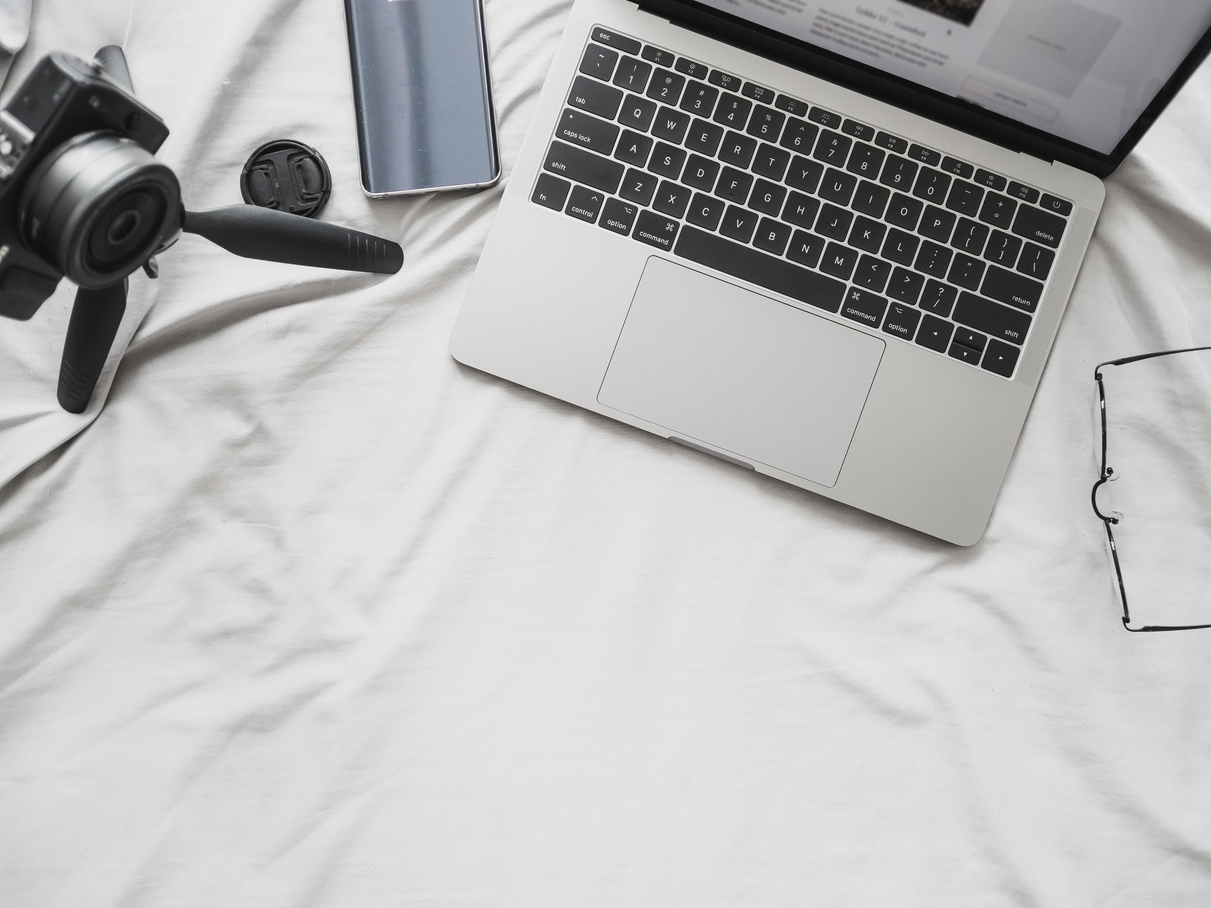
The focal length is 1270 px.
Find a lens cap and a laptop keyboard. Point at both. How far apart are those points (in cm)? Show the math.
Lens cap: at (286, 178), depth ≈ 68.3 cm
Laptop keyboard: at (803, 202), depth ≈ 66.2 cm
Offset in the image plane ≈ 27.5 cm
Depth offset = 68.3 − 66.2 = 2.1 cm
Distance = √(offset in the image plane² + depth offset²) = √(27.5² + 2.1²) = 27.6 cm
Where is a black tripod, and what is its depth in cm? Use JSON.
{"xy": [222, 231], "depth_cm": 59.7}
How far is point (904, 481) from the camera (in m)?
0.664
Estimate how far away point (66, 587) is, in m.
0.669
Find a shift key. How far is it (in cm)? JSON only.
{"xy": [584, 167], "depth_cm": 66.0}
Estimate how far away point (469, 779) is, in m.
0.668
